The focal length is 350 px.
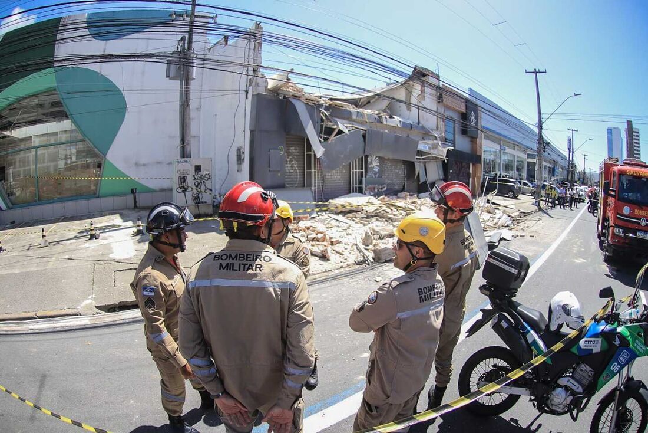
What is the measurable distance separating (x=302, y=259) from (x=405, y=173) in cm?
1743

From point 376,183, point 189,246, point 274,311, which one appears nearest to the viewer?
point 274,311

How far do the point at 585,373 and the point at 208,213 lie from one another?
11028 mm

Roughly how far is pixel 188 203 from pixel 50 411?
29.8 ft

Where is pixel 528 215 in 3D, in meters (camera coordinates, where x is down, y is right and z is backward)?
(-0.08, 10.66, -18.39)

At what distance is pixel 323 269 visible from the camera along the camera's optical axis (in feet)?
24.7

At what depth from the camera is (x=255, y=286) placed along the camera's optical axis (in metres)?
1.64

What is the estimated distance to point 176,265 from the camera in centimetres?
274

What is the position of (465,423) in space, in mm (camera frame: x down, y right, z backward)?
(1677, 1151, -2869)

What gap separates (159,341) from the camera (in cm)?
238

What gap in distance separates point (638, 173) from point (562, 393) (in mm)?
7847

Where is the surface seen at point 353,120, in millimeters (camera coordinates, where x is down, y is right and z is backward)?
(-4480, 1365, -16531)

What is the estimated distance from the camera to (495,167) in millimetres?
41125

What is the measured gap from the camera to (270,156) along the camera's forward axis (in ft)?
43.9

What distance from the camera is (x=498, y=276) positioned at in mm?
2926

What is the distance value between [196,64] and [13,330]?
29.3 ft

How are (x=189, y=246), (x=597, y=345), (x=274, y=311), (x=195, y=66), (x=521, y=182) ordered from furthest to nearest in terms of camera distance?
(x=521, y=182) → (x=195, y=66) → (x=189, y=246) → (x=597, y=345) → (x=274, y=311)

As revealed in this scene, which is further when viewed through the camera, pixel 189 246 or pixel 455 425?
pixel 189 246

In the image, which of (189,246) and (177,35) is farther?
(177,35)

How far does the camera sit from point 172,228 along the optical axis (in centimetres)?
257

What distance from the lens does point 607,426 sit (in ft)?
8.52

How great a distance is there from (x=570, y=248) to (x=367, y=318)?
10535 millimetres

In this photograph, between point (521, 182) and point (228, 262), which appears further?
point (521, 182)
